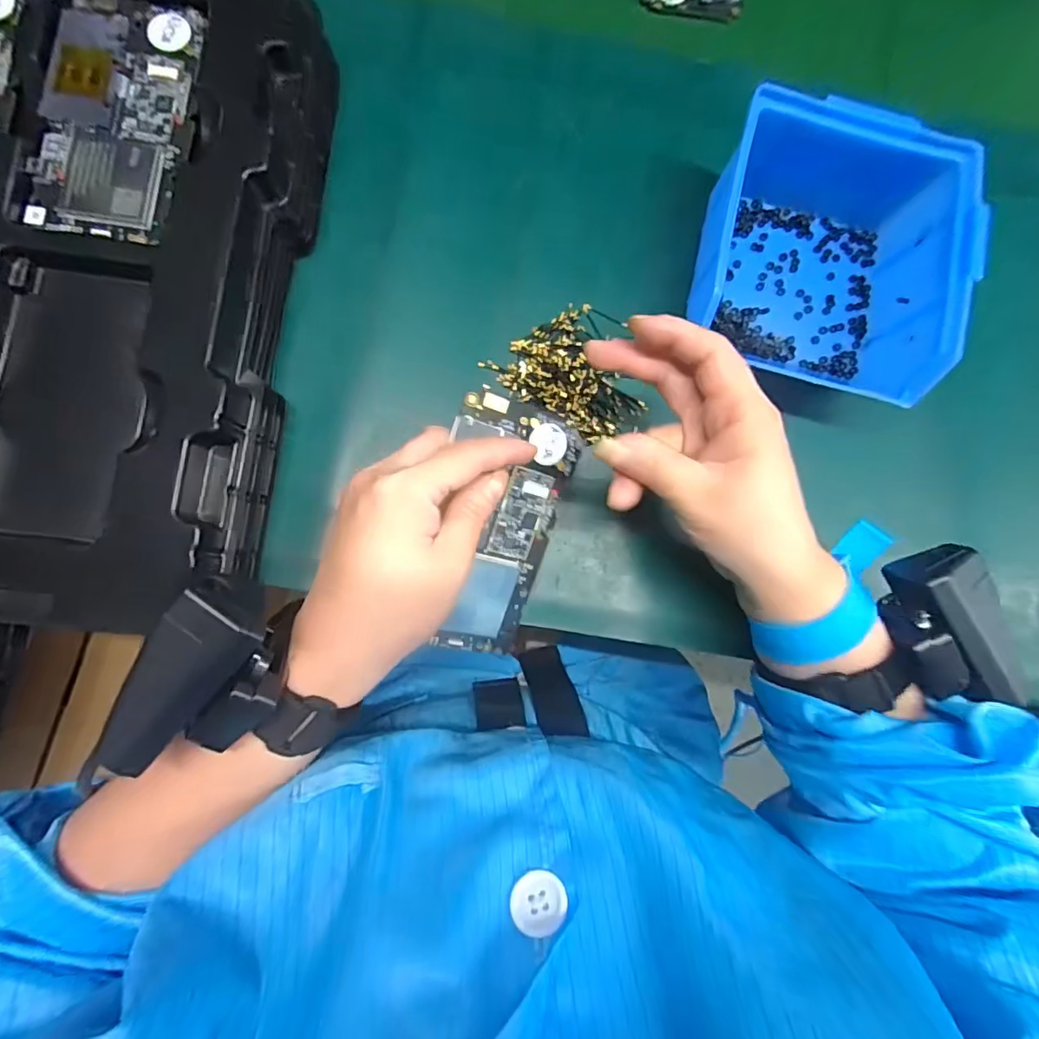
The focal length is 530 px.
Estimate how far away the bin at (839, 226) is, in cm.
28.7
